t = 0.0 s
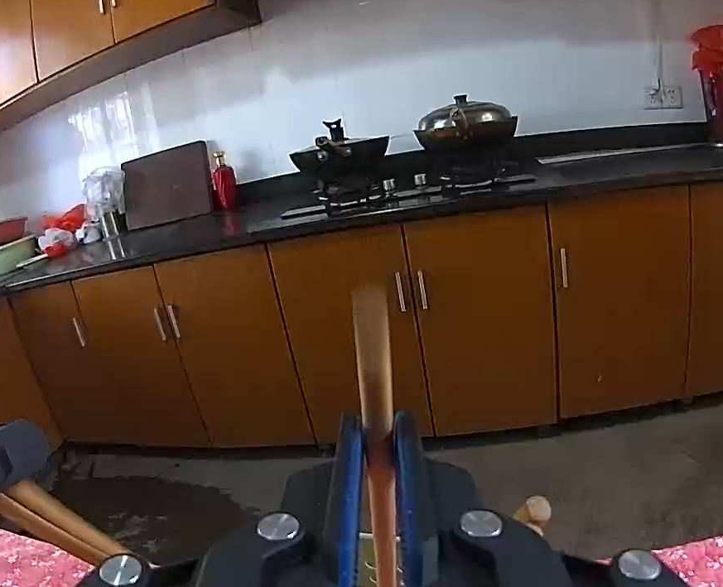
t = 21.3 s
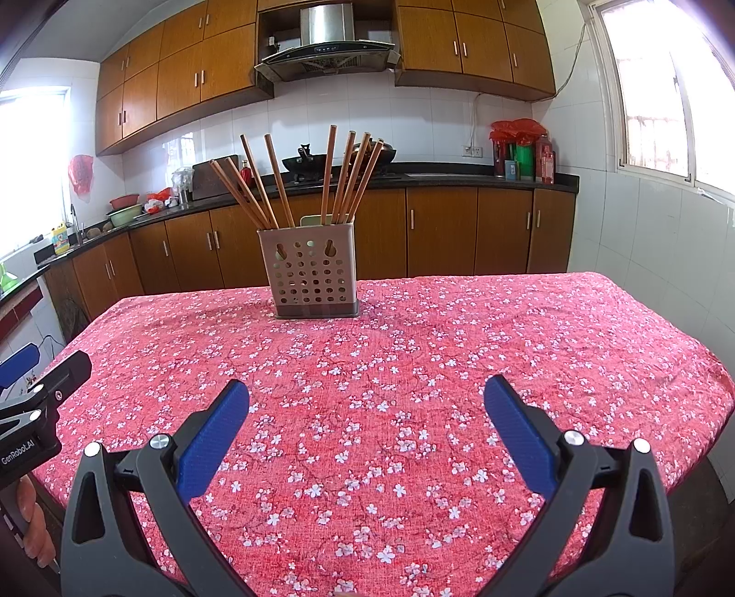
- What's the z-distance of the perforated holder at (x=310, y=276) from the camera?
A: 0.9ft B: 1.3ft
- B
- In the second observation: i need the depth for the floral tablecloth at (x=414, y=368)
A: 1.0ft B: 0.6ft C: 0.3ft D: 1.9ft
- A
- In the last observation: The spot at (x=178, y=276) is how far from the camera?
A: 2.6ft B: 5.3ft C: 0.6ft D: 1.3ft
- B
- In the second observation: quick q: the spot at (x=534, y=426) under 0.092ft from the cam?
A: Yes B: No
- B
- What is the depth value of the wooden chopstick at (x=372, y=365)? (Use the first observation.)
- 0.3ft.
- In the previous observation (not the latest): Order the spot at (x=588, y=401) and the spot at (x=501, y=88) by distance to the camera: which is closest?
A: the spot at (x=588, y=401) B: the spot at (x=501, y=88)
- A
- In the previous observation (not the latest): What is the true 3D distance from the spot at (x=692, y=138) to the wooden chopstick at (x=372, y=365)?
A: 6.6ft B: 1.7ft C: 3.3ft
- A
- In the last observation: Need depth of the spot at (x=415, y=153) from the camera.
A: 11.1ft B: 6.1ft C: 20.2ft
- B
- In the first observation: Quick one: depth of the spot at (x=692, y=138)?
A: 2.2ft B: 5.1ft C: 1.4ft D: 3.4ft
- B
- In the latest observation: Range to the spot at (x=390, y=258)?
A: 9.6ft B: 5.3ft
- B
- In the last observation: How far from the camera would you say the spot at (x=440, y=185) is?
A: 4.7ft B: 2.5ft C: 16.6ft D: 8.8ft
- A
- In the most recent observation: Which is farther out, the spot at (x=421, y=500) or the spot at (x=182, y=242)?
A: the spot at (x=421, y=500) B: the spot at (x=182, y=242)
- B
